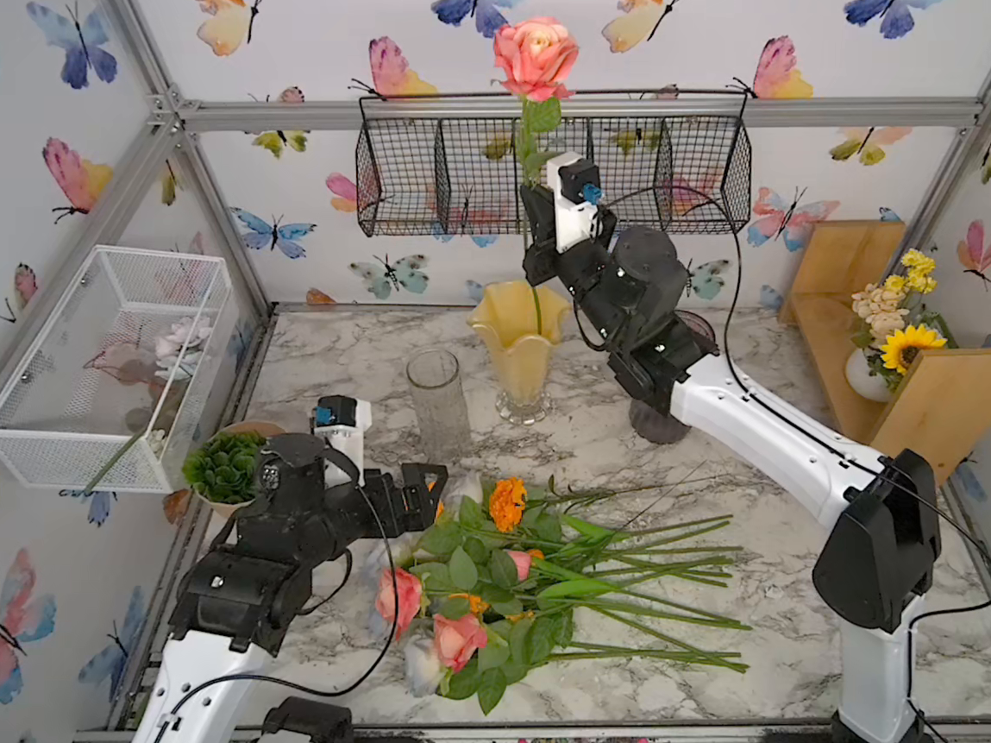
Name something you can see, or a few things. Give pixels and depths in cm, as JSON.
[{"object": "orange marigold flower", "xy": [508, 498], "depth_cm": 88.0}, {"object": "pink rose", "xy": [402, 594], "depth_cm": 76.8}, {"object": "sunflower bouquet in white vase", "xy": [890, 336], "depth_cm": 83.6}, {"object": "clear glass vase", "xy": [434, 374], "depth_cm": 95.5}]
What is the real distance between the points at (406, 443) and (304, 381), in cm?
23.3
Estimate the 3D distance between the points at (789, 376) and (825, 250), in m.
0.220
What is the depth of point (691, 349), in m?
0.621
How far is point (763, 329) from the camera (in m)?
1.206
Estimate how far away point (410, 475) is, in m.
0.647
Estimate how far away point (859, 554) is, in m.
0.486
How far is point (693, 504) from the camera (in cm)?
98.0
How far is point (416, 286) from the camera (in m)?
1.234
